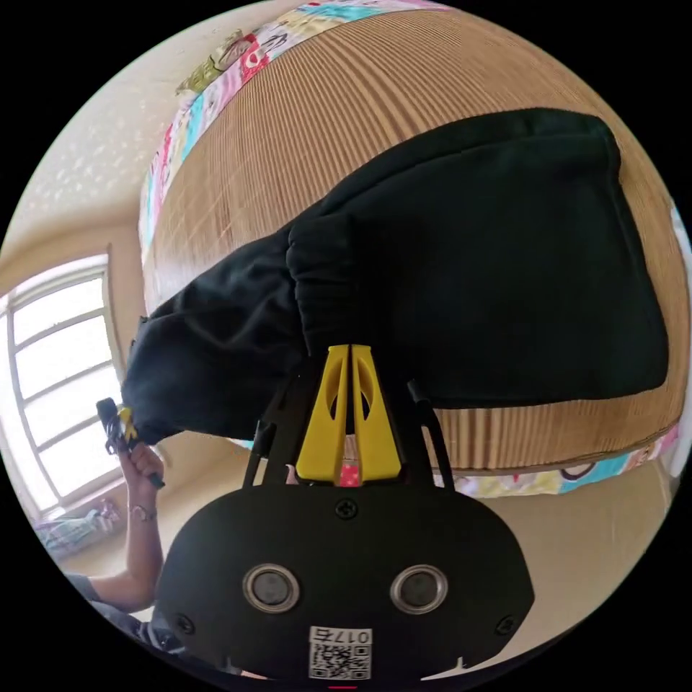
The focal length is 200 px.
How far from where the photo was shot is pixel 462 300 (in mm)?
122

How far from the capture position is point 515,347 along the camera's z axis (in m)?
0.114

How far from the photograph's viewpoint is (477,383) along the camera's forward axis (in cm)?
13.5

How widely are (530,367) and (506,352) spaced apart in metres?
0.024

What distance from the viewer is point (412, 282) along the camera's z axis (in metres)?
0.135

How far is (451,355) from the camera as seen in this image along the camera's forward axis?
0.137 m

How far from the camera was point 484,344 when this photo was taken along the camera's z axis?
0.124 meters

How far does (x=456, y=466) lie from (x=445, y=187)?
0.236 metres

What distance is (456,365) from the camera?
139 mm

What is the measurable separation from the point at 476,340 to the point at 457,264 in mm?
54

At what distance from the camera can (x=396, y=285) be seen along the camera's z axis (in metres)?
0.141

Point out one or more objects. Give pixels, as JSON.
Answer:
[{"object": "ribbed mat", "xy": [362, 109]}, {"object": "black pants", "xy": [460, 251]}]

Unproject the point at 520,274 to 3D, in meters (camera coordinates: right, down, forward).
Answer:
(0.111, -0.051, 0.097)

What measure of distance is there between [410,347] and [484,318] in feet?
0.189

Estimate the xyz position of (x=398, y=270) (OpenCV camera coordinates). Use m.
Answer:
(0.037, -0.061, 0.137)
